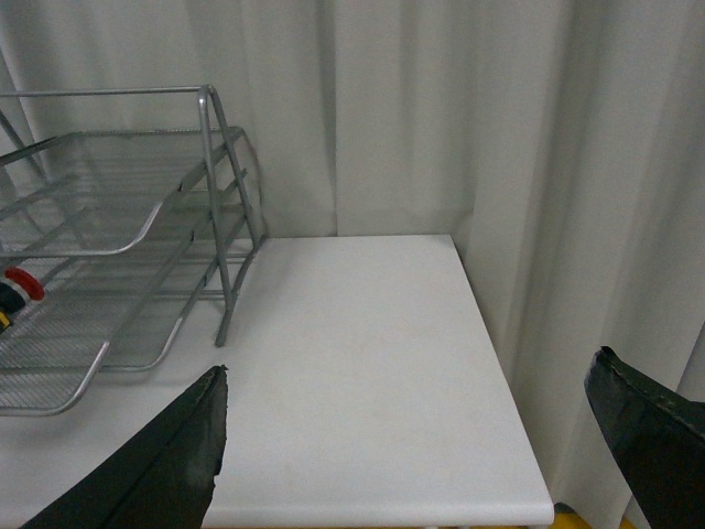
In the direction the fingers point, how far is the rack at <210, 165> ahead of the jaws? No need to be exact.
Something like 41 cm.
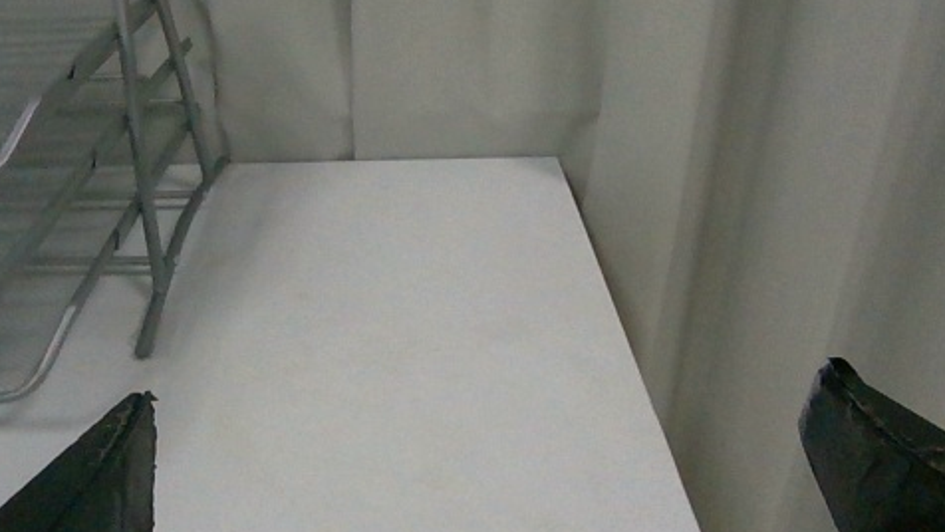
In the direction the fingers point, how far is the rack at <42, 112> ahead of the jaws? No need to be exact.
Something like 29 cm.
